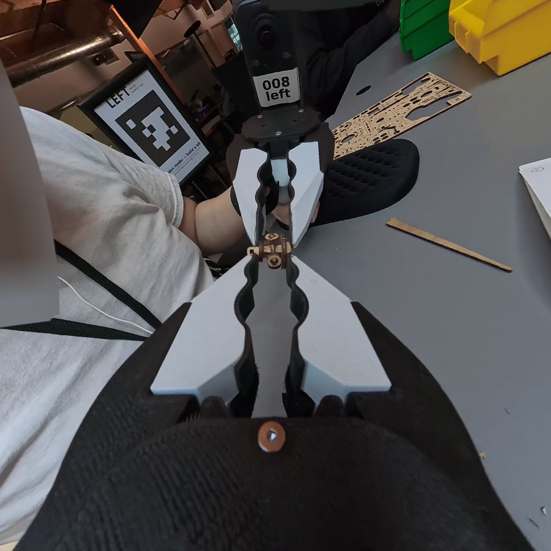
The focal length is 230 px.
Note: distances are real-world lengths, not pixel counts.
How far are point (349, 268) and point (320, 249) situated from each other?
5.0 cm

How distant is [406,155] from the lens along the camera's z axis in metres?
0.258

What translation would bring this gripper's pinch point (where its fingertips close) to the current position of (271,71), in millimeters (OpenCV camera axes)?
(-1, -159, 42)

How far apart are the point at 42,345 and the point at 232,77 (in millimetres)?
1281

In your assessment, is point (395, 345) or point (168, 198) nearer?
point (395, 345)

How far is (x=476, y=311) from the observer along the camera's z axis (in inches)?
5.71

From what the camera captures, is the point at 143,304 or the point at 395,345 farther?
the point at 143,304

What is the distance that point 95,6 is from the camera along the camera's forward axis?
358.0cm

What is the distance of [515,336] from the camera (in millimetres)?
128

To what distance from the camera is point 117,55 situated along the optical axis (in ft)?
14.427

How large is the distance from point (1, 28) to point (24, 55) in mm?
425

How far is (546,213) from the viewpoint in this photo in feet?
0.493

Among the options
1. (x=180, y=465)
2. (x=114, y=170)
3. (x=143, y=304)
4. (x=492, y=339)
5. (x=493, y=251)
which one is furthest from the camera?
(x=114, y=170)

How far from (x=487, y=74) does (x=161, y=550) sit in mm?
497

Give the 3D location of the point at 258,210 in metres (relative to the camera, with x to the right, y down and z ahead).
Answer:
(-0.011, -0.045, 0.160)

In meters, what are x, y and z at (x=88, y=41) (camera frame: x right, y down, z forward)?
(-3.140, -3.926, 3.883)

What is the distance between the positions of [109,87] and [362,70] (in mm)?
706

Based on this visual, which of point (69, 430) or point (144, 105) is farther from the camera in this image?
point (144, 105)

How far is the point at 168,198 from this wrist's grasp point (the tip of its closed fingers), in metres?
0.297

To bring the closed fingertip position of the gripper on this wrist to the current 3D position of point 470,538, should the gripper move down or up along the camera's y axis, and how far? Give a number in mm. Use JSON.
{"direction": "down", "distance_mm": 56}

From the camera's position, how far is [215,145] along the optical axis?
2.969 meters

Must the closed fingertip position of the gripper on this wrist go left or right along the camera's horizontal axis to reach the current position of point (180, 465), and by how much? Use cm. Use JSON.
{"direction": "left", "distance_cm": 1.7}

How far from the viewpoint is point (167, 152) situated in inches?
29.31

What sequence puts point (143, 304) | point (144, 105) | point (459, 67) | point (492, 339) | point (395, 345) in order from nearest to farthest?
point (395, 345), point (492, 339), point (143, 304), point (459, 67), point (144, 105)

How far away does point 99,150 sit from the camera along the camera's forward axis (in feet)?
0.938

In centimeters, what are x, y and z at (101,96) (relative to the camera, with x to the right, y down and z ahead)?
(-45.9, -47.2, 61.1)

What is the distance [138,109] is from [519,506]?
95.1cm
